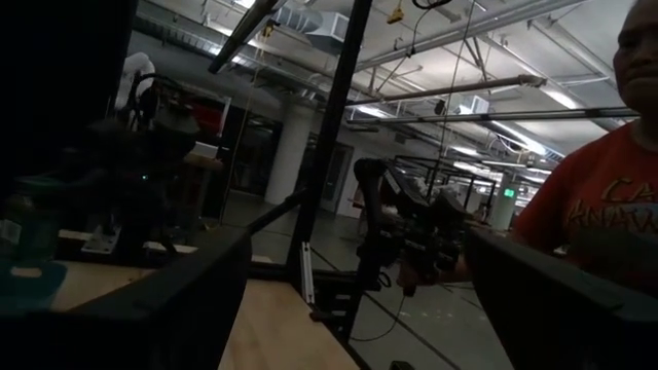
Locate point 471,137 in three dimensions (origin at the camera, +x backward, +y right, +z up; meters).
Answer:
(-5.082, 2.149, 0.783)

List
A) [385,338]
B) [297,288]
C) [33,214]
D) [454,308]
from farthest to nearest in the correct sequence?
[454,308] > [385,338] > [297,288] > [33,214]

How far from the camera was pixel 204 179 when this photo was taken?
10.093 ft

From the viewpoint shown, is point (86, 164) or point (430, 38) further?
point (430, 38)

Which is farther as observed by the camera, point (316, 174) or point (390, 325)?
point (390, 325)

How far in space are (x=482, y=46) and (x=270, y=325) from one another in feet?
12.866

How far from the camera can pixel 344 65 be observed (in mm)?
821

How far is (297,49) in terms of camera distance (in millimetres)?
4967

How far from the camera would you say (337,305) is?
90.0 centimetres

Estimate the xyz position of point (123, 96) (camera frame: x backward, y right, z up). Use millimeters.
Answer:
(-2341, -1471, 655)

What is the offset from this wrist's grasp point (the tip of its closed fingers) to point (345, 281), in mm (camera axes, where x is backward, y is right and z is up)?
(-811, 31, -238)

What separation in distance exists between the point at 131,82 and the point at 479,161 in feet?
14.827

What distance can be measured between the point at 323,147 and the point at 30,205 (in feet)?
1.841

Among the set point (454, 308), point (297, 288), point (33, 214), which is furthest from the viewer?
point (454, 308)

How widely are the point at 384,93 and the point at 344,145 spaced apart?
103.8 cm

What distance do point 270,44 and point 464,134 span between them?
10.612ft

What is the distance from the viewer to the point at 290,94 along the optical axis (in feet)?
17.619

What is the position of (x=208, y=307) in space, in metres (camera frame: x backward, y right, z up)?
(-0.076, -0.028, -0.028)

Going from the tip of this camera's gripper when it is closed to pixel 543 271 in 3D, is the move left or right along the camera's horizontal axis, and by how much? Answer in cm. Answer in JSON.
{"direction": "right", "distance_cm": 3.7}

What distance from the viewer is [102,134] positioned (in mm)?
458

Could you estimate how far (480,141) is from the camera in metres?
5.052

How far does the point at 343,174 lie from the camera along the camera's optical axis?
531.8cm

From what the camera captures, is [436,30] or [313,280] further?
[436,30]

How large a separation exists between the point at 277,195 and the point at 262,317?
4750 mm

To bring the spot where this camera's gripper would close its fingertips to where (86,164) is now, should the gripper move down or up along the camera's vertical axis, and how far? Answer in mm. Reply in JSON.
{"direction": "up", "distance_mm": 52}

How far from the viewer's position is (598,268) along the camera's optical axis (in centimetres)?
56.4

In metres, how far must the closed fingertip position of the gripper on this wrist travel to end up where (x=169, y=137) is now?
0.478
